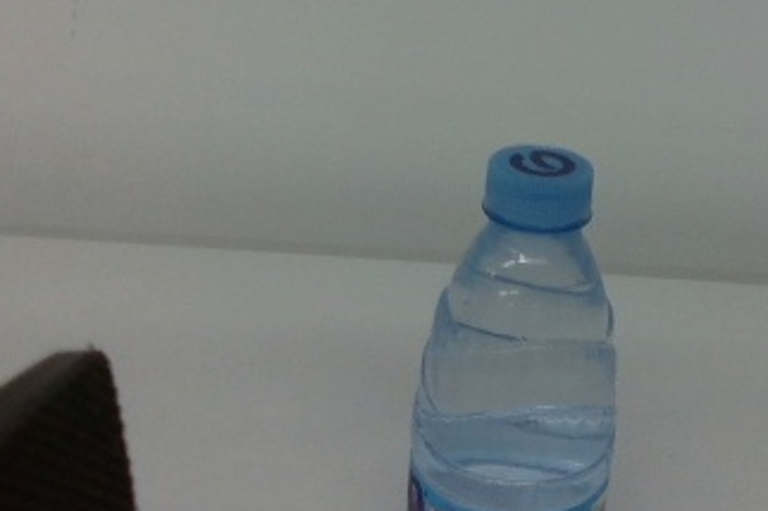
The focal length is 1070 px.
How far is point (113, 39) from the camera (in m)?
0.623
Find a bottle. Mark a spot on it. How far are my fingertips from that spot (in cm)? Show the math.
Where the fingertips would meet: pixel (558, 444), depth ≈ 11.9 cm
Bottle: pixel (516, 378), depth ≈ 34.9 cm
Forward = object depth - fingertip depth = 34.9 - 11.9 = 23.0 cm
Right of the fingertips ≈ 0.1 cm
Down from the fingertips ≈ 4.1 cm
Straight-line distance = √(forward² + right² + down²) = √(23.0² + 0.1² + 4.1²) = 23.4 cm
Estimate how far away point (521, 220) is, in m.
0.341
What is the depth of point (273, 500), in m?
0.425
